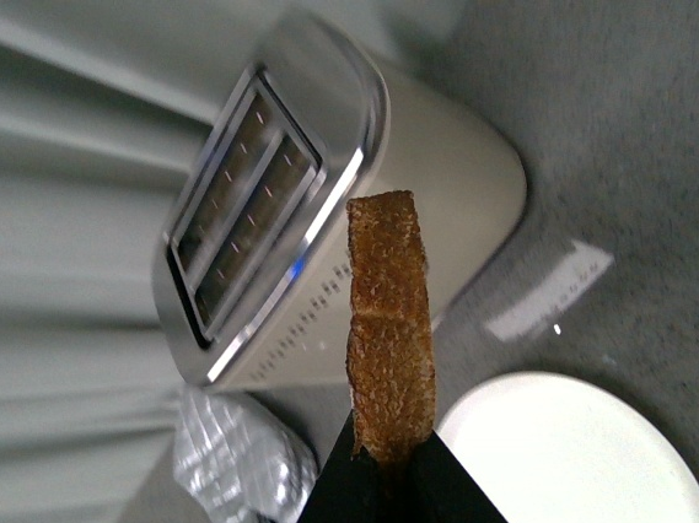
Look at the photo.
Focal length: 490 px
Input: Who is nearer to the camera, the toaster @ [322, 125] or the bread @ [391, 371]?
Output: bread
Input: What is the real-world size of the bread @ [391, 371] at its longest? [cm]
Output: 5.0
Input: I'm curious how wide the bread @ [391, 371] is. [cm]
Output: 1.4
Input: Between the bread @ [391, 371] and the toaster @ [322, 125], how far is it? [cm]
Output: 20.8
